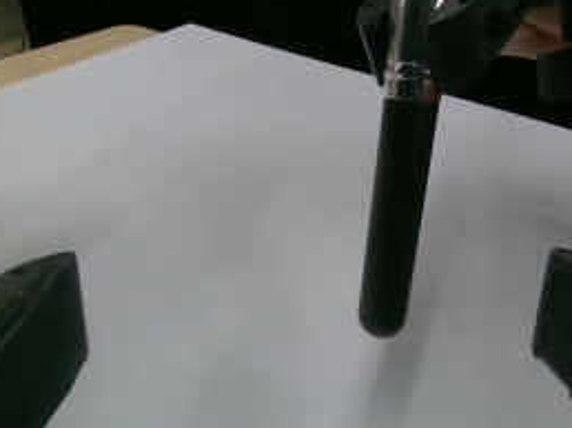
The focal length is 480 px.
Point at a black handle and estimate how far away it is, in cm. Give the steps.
Pixel: (409, 116)
Endpoints: (378, 336), (411, 101)
Span in pixels = √((411 - 378)² + (336 - 101)²) = 237 px
True span ≈ 7.5 cm
Depth = focal length × true span / span in pixels = 480 × 7.5 / 237 = 15.2 cm
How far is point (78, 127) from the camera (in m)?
0.367
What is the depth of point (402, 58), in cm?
13.8
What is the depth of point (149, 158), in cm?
34.3
